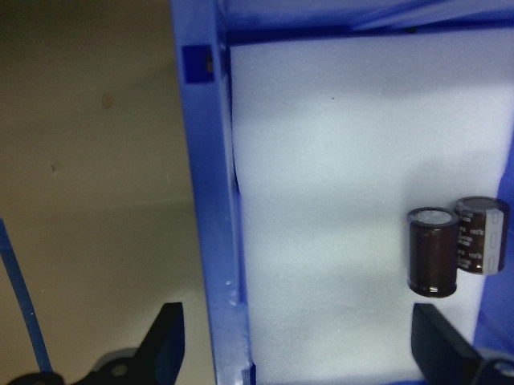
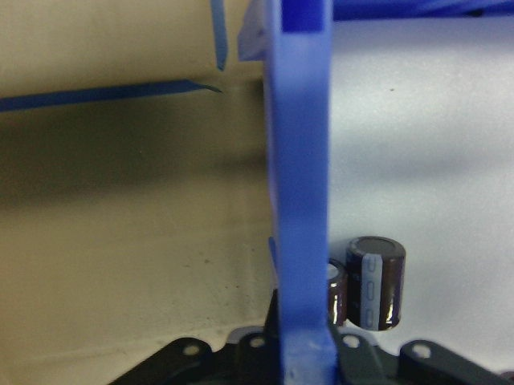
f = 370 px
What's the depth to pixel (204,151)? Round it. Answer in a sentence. Along the camera's viewing axis, pixel (204,151) is 12 in out.
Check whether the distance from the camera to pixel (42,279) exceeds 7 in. Yes.
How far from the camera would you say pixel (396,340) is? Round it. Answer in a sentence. Looking through the camera, pixel (396,340) is about 16 in away.
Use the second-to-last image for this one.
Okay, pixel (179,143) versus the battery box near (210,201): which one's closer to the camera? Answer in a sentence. Of pixel (179,143) and the battery box near (210,201), the one in front from the camera's view is the battery box near (210,201).
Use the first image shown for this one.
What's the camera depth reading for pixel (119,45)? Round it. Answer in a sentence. The scene depth at pixel (119,45) is 9 in.
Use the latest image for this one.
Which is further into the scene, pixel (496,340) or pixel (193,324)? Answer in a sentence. Checking pixel (496,340) against pixel (193,324), the farther from the camera turns out to be pixel (496,340).
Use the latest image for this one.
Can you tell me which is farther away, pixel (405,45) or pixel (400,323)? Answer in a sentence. Of pixel (405,45) and pixel (400,323), the one with the larger depth is pixel (400,323).
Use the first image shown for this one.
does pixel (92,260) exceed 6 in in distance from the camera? Yes.
